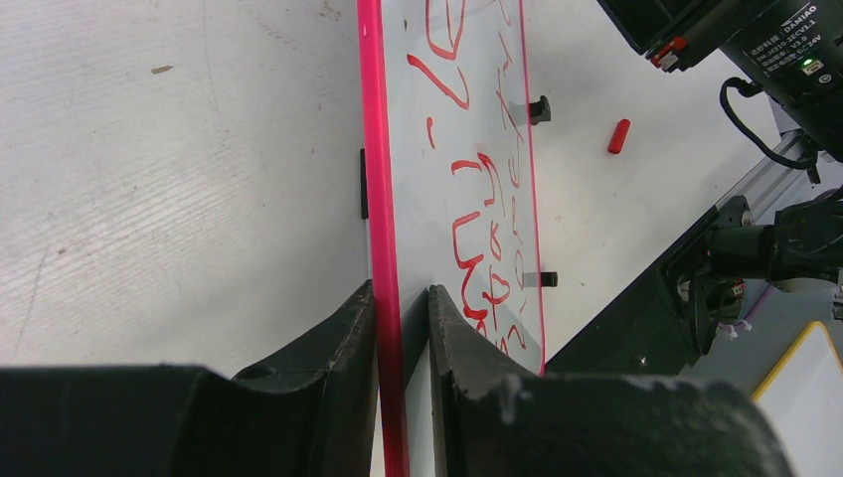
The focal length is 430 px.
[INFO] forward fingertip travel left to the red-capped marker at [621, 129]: 303 millimeters
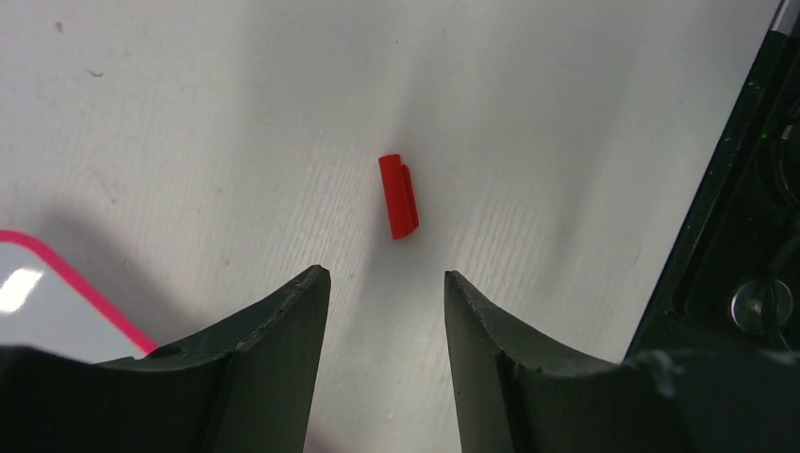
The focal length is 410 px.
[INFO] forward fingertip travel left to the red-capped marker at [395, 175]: 68 millimeters
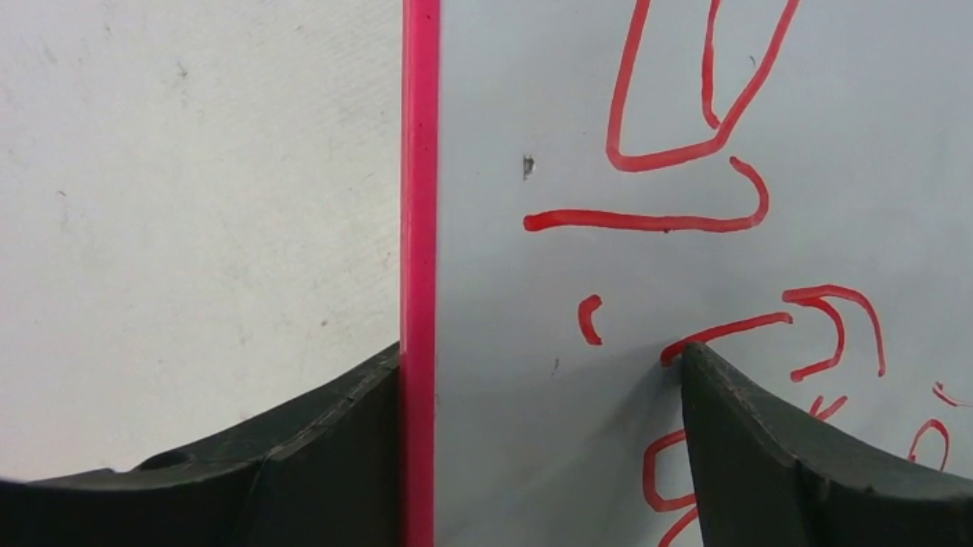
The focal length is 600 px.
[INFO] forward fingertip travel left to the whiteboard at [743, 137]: 45 millimeters
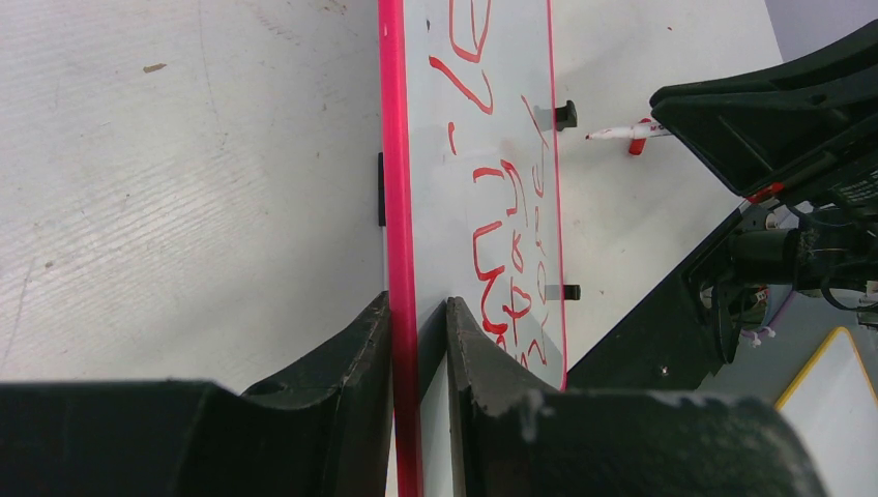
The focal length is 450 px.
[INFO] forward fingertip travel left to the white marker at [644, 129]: 173 millimeters
